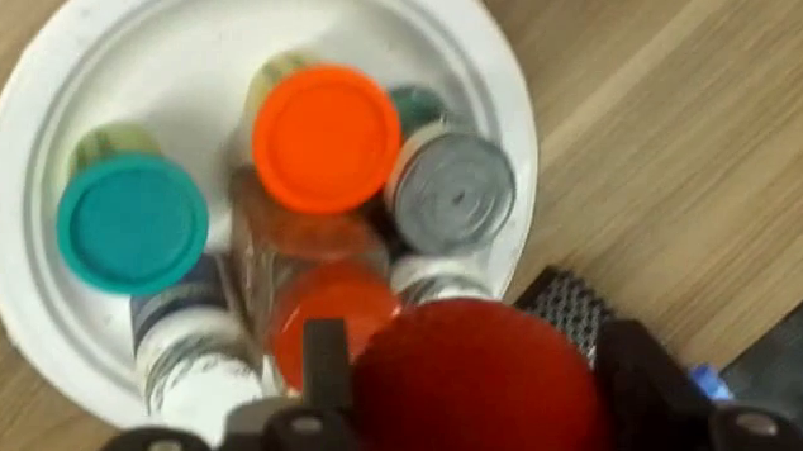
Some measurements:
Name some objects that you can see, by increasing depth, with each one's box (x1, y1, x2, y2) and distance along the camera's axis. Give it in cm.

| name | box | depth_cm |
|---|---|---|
| orange lidded bottle | [231, 168, 400, 389] | 29.2 |
| white lidded bottle | [130, 255, 263, 446] | 30.6 |
| orange lidded bottle | [247, 52, 401, 214] | 31.0 |

